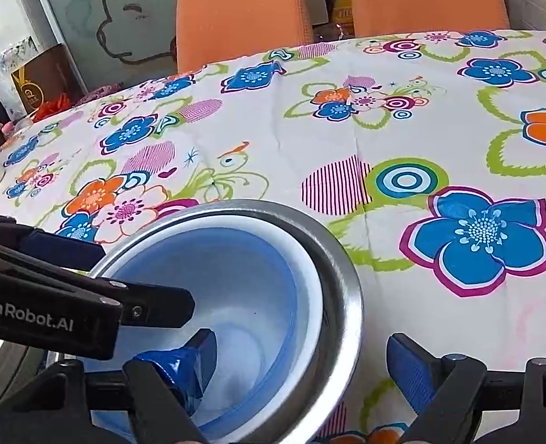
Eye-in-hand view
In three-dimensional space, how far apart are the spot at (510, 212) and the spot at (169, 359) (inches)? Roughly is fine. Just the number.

8

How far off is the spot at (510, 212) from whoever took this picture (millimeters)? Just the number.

200

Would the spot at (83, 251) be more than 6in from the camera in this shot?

Yes

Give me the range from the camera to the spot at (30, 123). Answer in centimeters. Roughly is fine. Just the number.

137

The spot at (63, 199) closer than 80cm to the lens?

Yes

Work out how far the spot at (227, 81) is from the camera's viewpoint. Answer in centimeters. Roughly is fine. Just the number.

48

